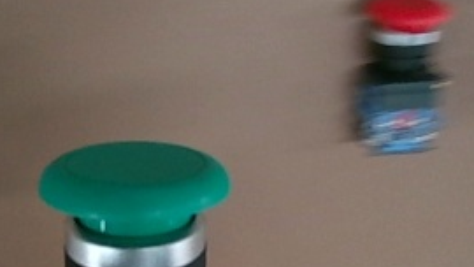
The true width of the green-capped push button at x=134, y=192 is 3.7 cm.
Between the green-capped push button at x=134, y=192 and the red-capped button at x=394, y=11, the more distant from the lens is the red-capped button.
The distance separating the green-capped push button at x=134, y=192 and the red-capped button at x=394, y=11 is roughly 23.4 cm.
